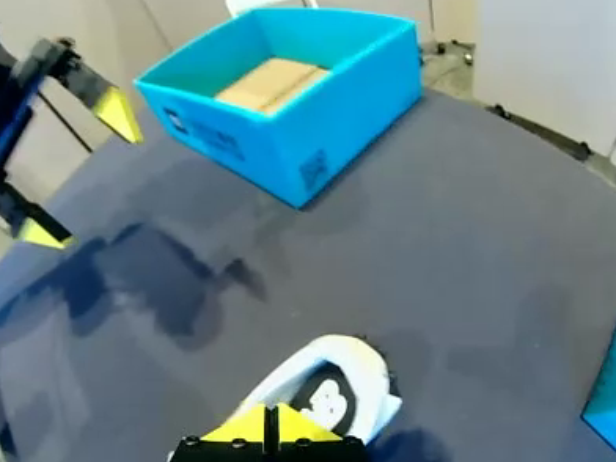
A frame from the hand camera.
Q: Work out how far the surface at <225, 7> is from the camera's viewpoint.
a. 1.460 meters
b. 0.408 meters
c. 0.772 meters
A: a
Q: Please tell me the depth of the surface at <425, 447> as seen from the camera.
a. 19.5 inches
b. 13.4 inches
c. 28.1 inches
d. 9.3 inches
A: d
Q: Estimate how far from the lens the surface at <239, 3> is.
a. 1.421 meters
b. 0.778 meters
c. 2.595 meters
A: a
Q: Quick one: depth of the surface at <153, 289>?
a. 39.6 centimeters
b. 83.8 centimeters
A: a
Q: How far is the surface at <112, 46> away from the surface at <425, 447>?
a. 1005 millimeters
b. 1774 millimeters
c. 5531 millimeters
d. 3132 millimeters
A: b
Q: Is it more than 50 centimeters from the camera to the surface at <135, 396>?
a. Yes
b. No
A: b
